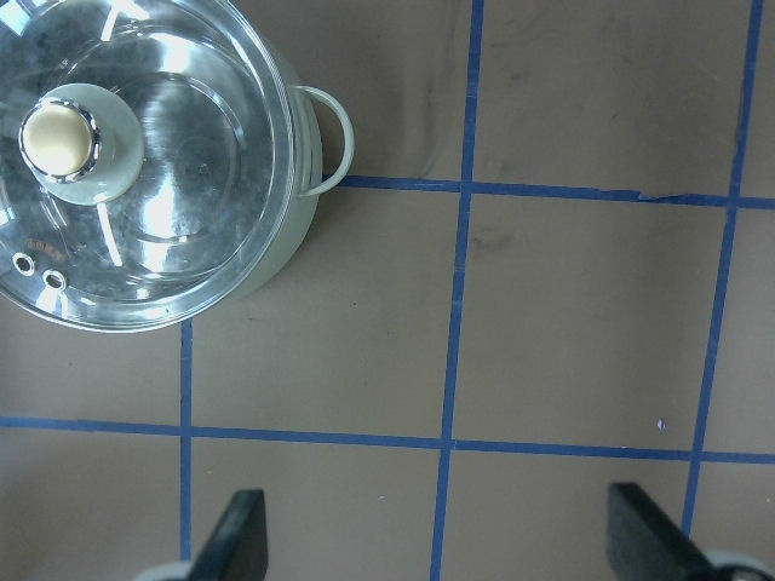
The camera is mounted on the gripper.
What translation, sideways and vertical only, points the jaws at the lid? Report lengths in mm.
Left: 179mm and up: 108mm.

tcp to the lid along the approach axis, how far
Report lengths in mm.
164mm.

